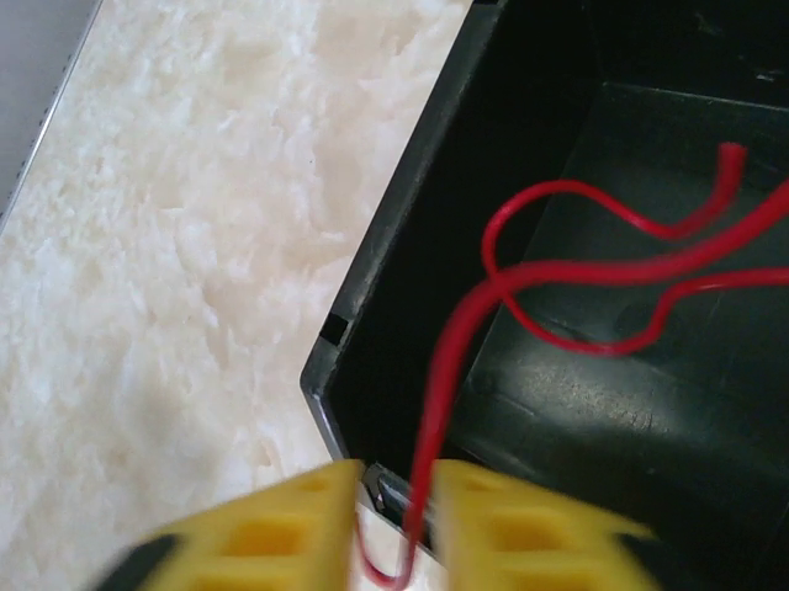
The axial distance from the jaws to the black tray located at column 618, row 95 is 11.5 centimeters.
Compared with the fingertips, the black tray sits off to the side by 7.9 centimeters to the right.
